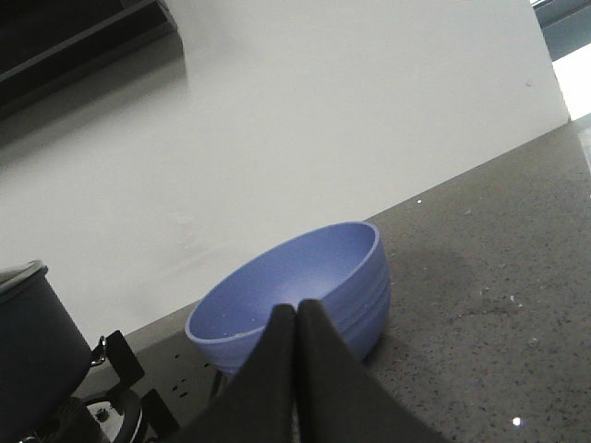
Q1. From the camera, how far is the surface at (228, 197)? Reply in plain English.
A1. Judging by eye, the surface at (228, 197) is 0.593 metres from the camera.

Q2. What's the range from the camera to the surface at (511, 401)? Reply in plain English.
A2. The estimated depth of the surface at (511, 401) from the camera is 0.221 metres.

Q3. Check if the surface at (492, 374) is closer to camera than the surface at (197, 268).
A3. Yep

Q4. how much further is the surface at (332, 110) than the surface at (209, 312) from the cam
Reply in plain English.
A4. Taking the surface at (209, 312) as the reference, the surface at (332, 110) is farther away by 0.244 metres.

